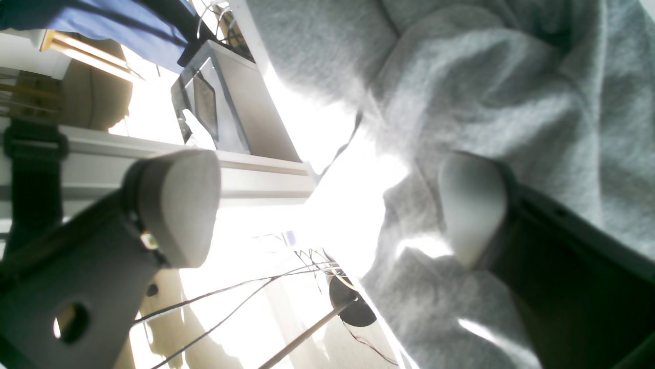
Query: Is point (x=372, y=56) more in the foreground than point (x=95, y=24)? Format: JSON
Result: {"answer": true}
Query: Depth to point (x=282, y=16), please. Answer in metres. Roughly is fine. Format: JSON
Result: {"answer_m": 0.24}
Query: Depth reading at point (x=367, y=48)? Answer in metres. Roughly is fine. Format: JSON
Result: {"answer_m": 0.19}
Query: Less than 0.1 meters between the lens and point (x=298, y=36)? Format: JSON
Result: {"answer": false}
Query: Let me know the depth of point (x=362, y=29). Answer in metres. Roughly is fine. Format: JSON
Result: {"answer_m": 0.19}
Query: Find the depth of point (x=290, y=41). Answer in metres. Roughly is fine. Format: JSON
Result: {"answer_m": 0.24}
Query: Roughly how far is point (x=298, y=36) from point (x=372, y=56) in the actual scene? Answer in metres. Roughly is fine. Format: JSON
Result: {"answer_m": 0.08}
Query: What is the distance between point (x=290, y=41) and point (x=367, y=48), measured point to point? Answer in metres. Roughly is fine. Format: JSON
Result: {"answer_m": 0.08}
